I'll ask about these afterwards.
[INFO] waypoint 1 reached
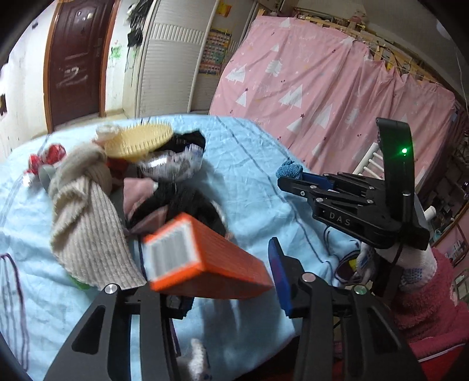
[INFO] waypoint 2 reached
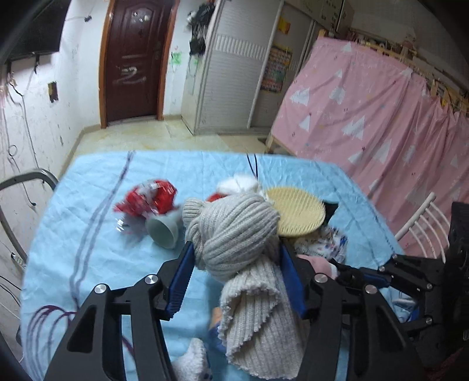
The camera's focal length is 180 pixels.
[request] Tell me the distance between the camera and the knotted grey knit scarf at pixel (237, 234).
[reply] 9.8cm
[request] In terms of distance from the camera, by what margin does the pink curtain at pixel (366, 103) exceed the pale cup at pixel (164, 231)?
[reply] 84.2cm
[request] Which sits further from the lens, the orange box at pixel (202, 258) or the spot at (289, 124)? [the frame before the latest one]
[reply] the spot at (289, 124)
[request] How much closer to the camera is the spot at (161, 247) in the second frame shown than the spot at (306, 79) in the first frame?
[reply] 96.1cm
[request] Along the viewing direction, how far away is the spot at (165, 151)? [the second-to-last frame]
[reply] 15.8cm
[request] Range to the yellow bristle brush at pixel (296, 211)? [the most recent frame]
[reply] 17.3cm
